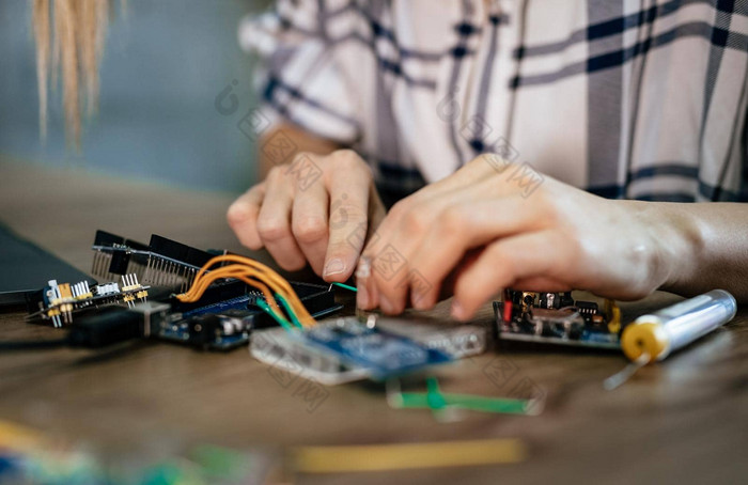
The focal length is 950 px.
Q1. Tell me the distance from the camera to the blue component near <372, 347>. I need it in mm. No need to be exact. Just the number.
A1. 395

Q2. I want to know how far pixel <636, 361> is from the camera. I need it in mm. No need to be exact. Just the number.
A2. 418

Q3. From the camera, how far is the green wire near <461, 401> in mm? No need to be exact. Just the number.
A3. 380

Q4. Where along the depth axis is pixel <648, 274>, counting from the camera in mm? No need to be exact. Just the number.
A4. 466

Q5. Depth estimate for pixel <580, 394>, please. I need it in mm. No need to be exact. Just the number.
A5. 387

